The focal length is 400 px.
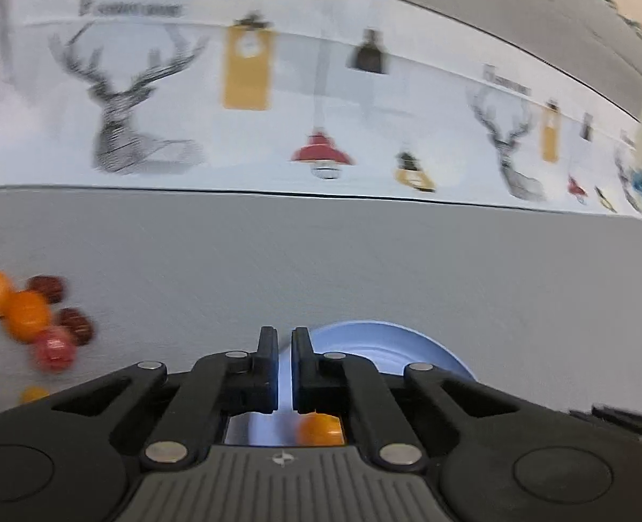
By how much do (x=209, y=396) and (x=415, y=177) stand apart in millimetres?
517

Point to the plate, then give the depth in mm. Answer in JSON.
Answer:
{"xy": [383, 345], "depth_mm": 328}

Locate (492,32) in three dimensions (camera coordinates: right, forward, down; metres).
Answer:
(0.307, 0.563, -0.386)

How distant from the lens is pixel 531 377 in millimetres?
371

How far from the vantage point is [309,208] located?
1.445ft

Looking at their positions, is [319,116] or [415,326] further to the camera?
[319,116]

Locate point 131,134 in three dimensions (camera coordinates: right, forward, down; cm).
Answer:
(-21.7, 40.8, -14.5)

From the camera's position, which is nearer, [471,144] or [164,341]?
[164,341]

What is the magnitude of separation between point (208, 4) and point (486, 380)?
528mm

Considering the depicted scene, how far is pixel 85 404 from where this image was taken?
71 millimetres

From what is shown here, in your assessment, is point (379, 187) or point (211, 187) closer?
point (211, 187)

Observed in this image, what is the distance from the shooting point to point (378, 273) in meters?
0.405

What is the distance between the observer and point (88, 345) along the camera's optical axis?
10.01 inches

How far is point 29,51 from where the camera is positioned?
0.335 metres

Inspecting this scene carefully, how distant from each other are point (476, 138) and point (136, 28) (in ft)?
1.802

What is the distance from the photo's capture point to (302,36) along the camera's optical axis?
1.518 ft

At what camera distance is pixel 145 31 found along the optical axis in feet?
1.284

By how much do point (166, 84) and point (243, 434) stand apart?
397 millimetres
